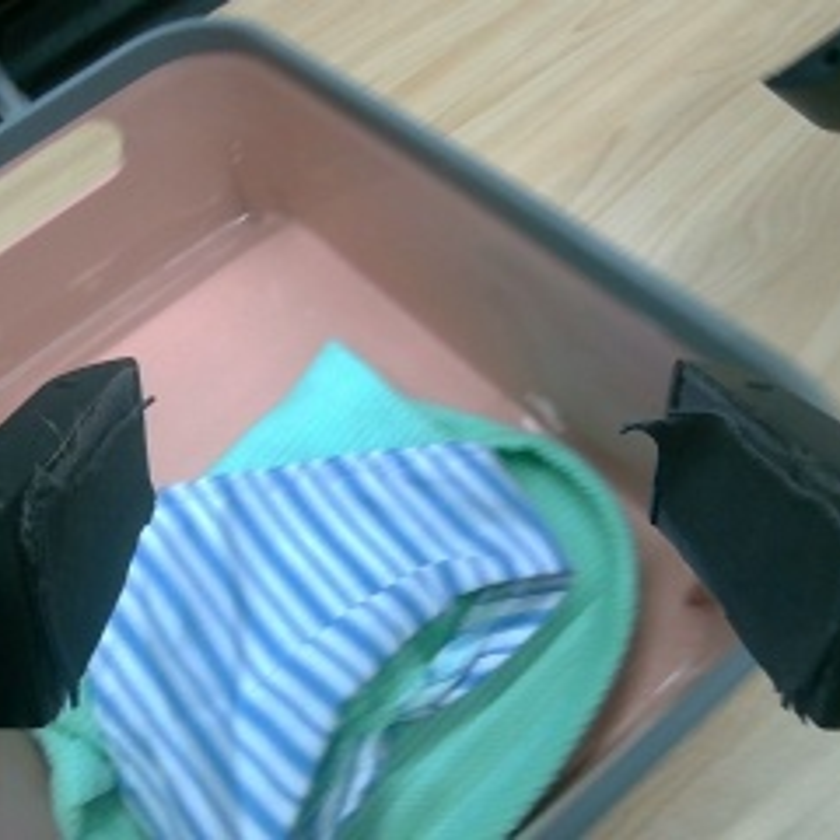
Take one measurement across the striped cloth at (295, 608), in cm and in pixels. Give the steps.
Real size: about 13.1 cm
Edges: (113, 752), (492, 453)
Size in the image = sqrt((492 - 113)^2 + (752 - 453)^2) = 483 px
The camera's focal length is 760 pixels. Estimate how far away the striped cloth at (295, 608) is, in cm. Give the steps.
Depth = focal length * real size / size in the image = 760 * 13.1 / 483 = 20.6 cm
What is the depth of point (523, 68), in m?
0.36
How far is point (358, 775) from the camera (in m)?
0.19
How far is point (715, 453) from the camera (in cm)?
9.2
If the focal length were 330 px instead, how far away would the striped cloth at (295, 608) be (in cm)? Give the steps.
Depth = focal length * real size / size in the image = 330 * 13.1 / 483 = 9.0 cm
